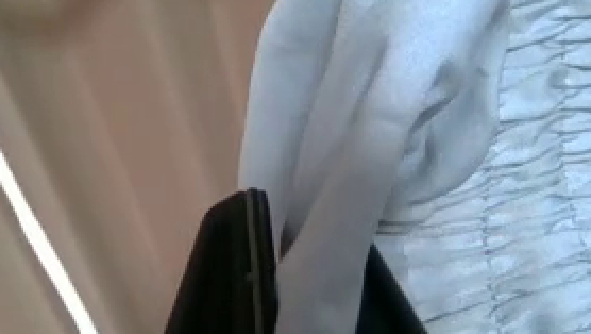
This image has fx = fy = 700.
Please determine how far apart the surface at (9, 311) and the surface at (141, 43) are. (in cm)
About 36.6 cm
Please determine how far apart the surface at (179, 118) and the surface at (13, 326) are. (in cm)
About 33.8 cm
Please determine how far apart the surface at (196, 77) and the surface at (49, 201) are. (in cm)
About 20.2 cm
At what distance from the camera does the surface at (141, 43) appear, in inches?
About 27.4 in
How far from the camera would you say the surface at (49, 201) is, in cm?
About 69.9 cm
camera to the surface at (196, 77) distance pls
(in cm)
About 75.2 cm
